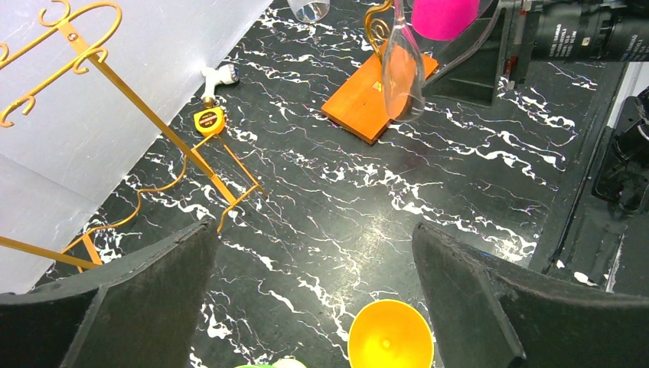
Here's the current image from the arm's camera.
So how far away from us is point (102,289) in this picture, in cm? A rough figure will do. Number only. 7
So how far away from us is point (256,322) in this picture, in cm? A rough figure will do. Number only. 50
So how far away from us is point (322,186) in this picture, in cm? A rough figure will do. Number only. 58
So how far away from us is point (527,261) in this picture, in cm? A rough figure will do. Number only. 47
